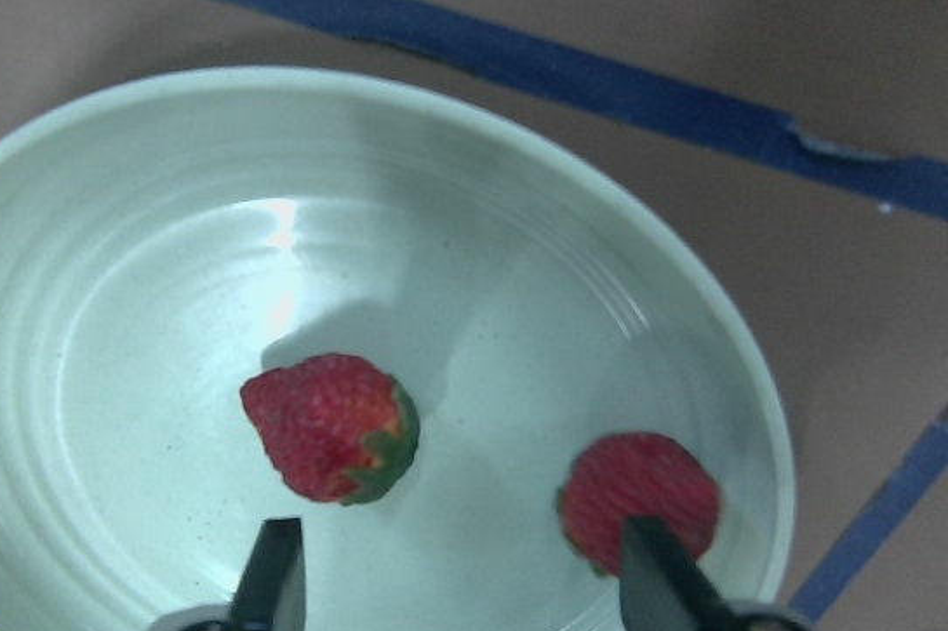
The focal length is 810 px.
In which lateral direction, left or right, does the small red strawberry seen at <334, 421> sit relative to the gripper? Left.
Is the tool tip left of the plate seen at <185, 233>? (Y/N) N.
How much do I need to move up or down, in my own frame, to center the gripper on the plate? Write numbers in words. Sixty-one millimetres up.
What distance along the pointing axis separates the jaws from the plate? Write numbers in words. Seventeen millimetres.
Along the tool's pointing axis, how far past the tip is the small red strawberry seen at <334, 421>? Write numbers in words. Five millimetres.
